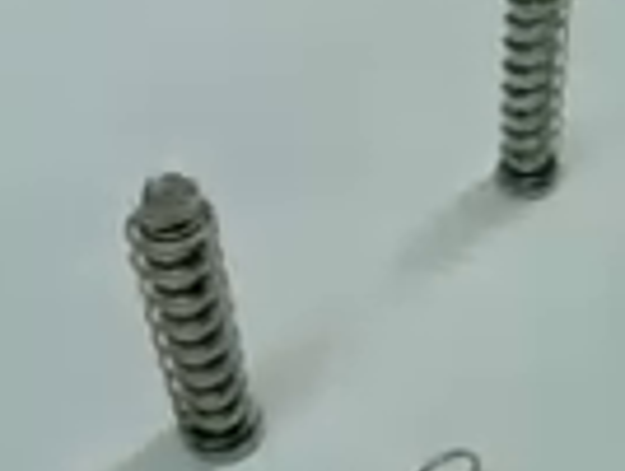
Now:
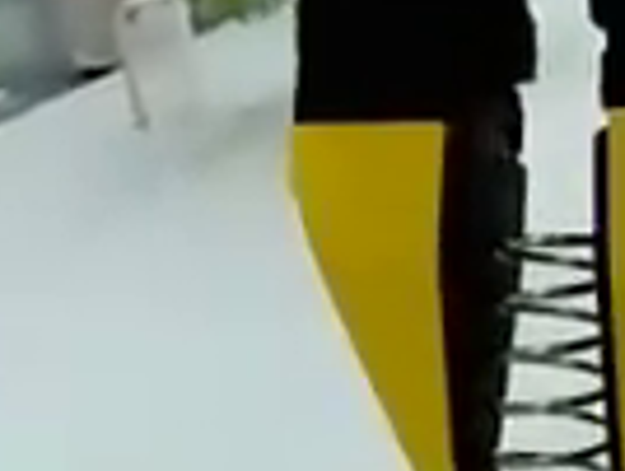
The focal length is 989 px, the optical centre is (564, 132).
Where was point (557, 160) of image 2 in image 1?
out of view
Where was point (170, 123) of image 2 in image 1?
out of view
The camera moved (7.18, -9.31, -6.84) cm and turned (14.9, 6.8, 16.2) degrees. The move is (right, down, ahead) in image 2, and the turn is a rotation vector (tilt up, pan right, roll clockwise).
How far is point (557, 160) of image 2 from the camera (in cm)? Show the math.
Same point in image 1: out of view, so can't triangulate
Depth: about 72.6 cm
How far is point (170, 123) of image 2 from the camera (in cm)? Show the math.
Same point in image 1: out of view, so can't triangulate
Depth: about 98.1 cm
